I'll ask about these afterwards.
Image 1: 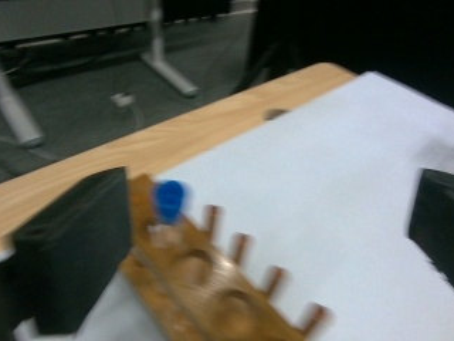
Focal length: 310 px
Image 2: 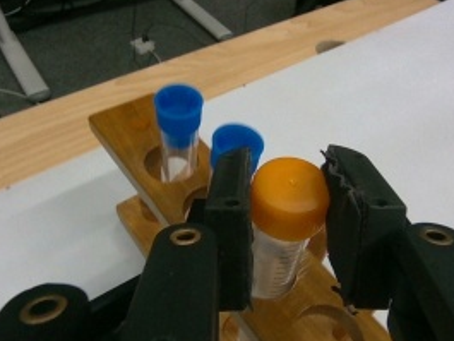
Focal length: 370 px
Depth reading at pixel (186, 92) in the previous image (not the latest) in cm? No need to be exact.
157

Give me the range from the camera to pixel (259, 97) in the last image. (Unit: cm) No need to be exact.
33

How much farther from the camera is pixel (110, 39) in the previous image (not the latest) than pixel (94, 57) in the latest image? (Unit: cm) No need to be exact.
53

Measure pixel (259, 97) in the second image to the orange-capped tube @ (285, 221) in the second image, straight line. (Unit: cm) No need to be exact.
25

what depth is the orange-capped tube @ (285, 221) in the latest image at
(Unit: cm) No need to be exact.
8

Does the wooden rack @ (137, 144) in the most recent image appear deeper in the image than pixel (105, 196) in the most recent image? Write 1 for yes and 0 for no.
0

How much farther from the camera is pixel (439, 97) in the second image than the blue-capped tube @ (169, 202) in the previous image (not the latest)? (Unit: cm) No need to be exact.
20

